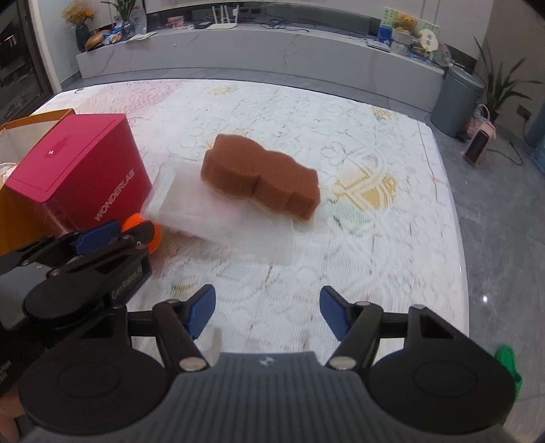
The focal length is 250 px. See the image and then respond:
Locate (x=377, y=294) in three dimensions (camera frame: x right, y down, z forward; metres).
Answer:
(0.102, 0.061, 0.224)

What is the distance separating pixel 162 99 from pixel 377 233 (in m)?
0.457

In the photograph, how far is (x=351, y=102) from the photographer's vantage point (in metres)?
0.435

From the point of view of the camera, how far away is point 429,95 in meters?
1.175

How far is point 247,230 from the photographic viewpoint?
0.243 meters

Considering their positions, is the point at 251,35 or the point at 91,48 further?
the point at 91,48

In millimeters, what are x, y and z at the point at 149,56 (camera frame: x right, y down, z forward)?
(-914, -1320, 1442)

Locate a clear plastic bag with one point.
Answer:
(232, 218)

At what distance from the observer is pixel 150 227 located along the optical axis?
193 mm

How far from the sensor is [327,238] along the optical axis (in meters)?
0.258

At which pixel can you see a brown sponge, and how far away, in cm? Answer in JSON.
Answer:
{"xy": [261, 179], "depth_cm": 22.8}

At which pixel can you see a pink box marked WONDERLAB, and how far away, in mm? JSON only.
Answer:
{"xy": [75, 170], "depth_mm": 156}

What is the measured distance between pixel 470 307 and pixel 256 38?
171.3 cm

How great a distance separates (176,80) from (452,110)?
1.382m

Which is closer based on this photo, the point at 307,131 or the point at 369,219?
the point at 369,219

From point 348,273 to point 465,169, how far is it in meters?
1.224

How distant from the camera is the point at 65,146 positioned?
0.171 metres

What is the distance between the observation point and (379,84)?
4.137ft

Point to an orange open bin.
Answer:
(20,218)

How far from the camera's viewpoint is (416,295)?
22.2 centimetres

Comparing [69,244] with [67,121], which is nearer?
[69,244]
